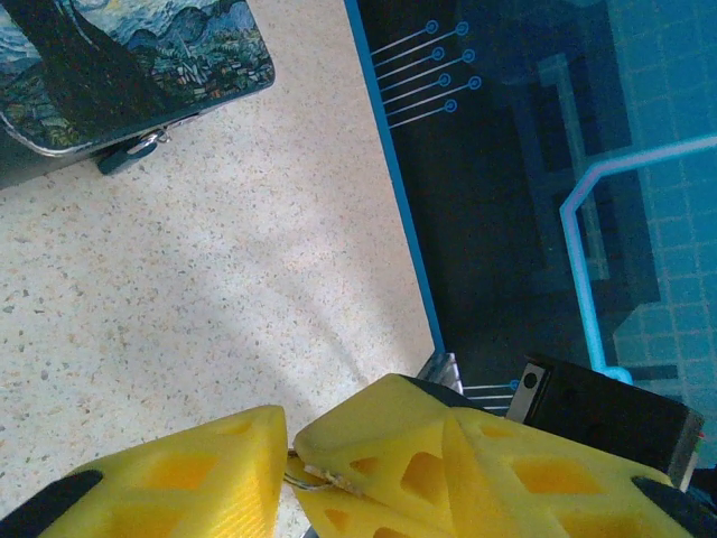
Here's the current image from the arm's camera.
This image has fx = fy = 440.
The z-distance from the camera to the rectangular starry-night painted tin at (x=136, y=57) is one hundred eighty-eight millimetres.
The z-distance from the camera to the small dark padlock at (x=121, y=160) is two hundred thirty-four millimetres.
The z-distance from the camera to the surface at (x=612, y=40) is five hundred nineteen millimetres.
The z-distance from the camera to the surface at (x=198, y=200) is three hundred three millimetres.
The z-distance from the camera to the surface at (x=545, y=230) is six hundred one millimetres.
